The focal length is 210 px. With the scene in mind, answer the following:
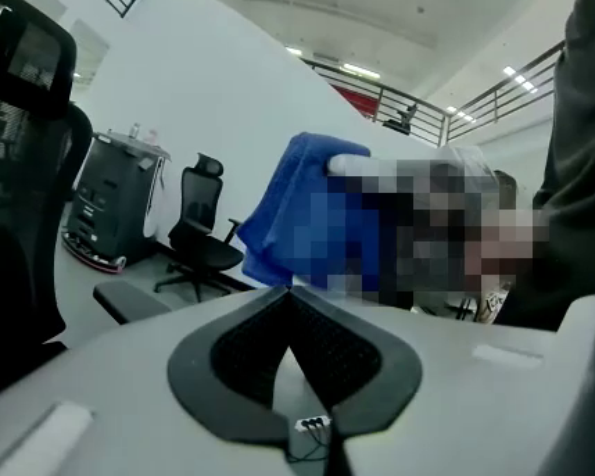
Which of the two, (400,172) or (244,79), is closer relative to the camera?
(400,172)

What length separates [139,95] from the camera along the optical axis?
1.725 metres

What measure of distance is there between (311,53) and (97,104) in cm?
650.3

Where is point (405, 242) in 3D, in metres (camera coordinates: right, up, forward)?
(0.098, -0.007, 0.183)

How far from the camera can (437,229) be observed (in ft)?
0.560

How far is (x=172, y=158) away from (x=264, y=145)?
0.990 m

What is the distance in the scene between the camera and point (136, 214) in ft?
4.758

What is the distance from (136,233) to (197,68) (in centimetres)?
189.4

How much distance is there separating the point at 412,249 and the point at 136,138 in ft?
6.652

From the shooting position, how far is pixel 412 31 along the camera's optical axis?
3.288 meters

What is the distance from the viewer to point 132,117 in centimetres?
176.9

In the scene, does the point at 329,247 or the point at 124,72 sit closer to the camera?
the point at 329,247

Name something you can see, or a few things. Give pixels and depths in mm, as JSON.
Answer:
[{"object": "armrest", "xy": [124, 297], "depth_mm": 315}, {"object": "cloth", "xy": [304, 206], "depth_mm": 187}]

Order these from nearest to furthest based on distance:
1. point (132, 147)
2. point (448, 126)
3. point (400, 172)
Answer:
1. point (400, 172)
2. point (132, 147)
3. point (448, 126)

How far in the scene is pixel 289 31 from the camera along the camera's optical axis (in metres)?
4.517

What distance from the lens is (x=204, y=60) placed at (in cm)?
167.1

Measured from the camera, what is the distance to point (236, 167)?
74.27 inches

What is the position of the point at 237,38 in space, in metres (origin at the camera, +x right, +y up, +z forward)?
(-0.673, 2.227, 1.622)
